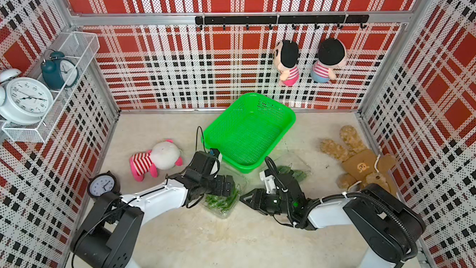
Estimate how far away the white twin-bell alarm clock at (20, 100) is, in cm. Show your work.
Edge pixels: (9, 123), (30, 78)
True span ≈ 12.2 cm
Span in pixels = √((30 − 9)² + (123 − 78)²) = 50 px
Focal length ≈ 260 px
Depth = focal length × true span / span in pixels = 260 × 12.2 / 50 = 63.4 cm
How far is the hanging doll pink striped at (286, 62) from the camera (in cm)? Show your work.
Edge pixels: (285, 39), (287, 86)
True span ≈ 17.1 cm
Span in pixels = √((287 − 285)² + (86 − 39)²) = 47 px
Depth = focal length × true span / span in pixels = 260 × 17.1 / 47 = 94.6 cm
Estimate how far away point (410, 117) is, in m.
0.963
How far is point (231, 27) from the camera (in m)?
0.970
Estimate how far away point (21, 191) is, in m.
0.715
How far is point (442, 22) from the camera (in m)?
0.819
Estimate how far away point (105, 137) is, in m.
1.208
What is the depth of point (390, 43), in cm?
101.1
